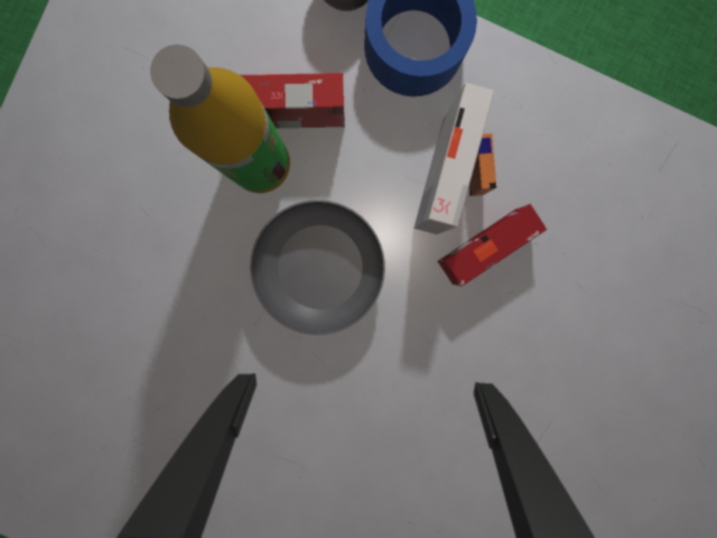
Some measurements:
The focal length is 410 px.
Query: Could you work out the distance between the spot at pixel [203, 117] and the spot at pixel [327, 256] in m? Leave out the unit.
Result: 0.204
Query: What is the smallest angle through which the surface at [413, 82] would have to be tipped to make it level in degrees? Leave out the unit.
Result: 90
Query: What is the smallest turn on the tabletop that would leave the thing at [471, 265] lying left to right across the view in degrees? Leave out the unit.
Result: 34
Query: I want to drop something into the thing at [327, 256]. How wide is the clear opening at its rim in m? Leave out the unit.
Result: 0.128
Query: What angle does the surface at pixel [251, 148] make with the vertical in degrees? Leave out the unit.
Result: 1
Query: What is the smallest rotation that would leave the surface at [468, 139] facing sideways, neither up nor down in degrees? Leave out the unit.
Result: 90
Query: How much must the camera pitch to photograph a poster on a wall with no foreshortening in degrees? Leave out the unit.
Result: 89
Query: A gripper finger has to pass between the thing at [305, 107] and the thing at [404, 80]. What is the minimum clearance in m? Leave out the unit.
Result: 0.038
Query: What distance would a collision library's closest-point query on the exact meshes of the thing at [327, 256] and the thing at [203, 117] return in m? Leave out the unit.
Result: 0.029
